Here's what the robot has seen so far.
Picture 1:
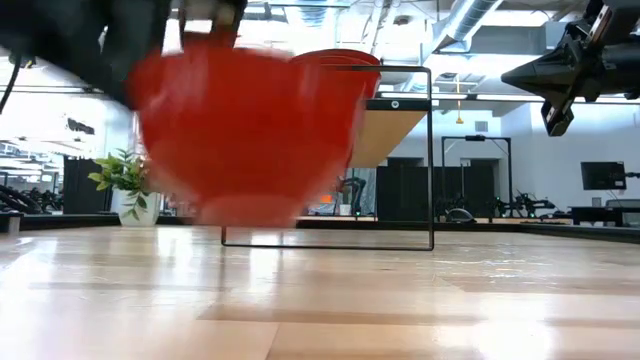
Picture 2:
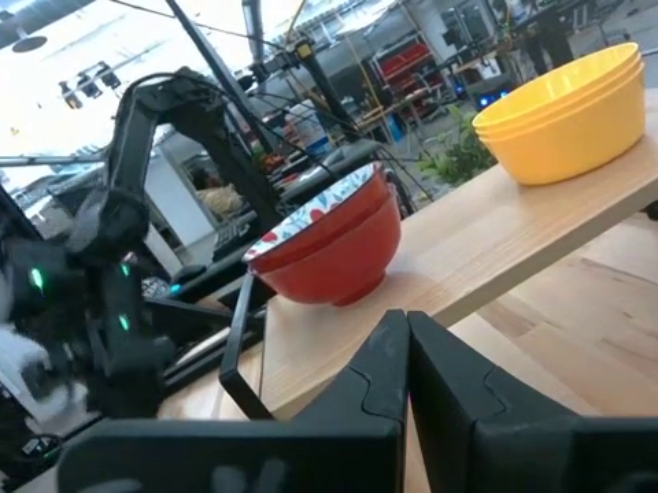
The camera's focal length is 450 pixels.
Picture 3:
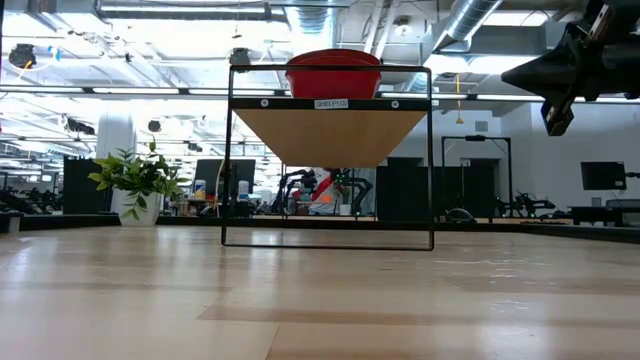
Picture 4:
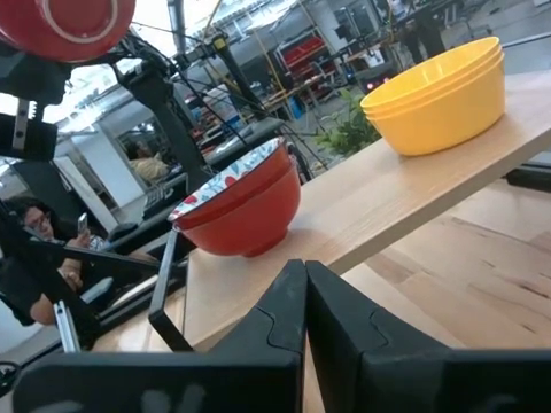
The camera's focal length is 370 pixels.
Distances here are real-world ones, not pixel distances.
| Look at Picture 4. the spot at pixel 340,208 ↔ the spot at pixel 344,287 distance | 0.241 m |
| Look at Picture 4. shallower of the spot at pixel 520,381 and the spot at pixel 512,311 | the spot at pixel 520,381 |
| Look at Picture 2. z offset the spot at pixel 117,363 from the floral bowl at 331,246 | 0.153 m |
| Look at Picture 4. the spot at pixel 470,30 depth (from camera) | 3.597 m |
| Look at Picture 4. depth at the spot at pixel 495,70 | 0.288 m |
